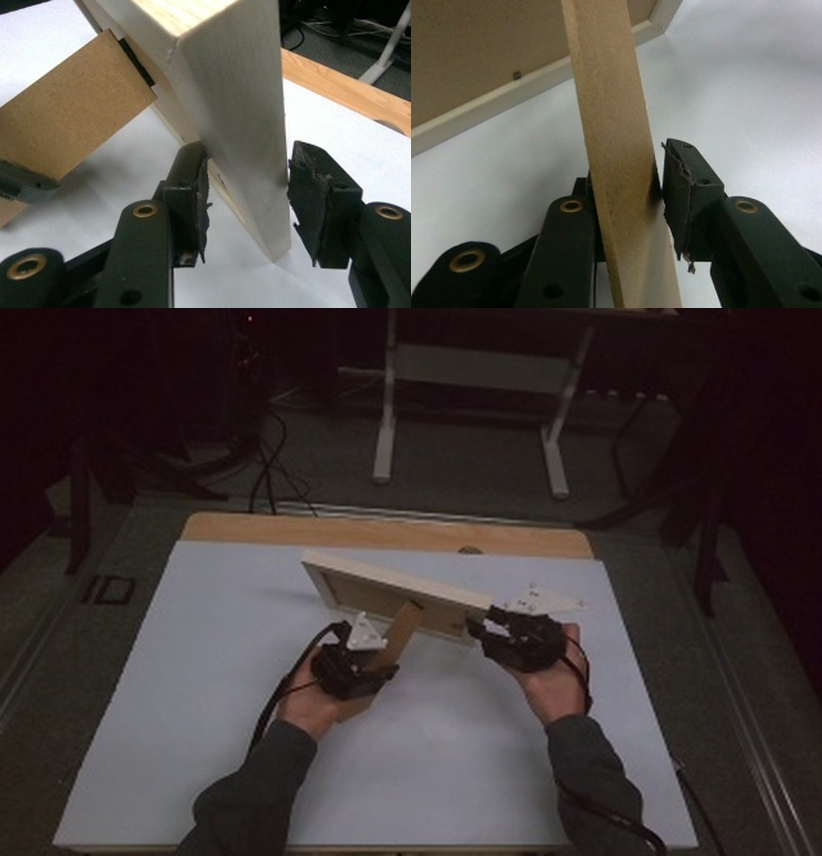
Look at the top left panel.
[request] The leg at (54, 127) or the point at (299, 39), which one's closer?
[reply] The leg at (54, 127).
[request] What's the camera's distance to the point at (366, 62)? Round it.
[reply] 154 centimetres.
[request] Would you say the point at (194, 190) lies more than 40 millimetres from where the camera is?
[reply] Yes.
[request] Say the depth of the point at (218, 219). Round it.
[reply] 23 centimetres.
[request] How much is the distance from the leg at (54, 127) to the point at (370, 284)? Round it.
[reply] 18 centimetres.
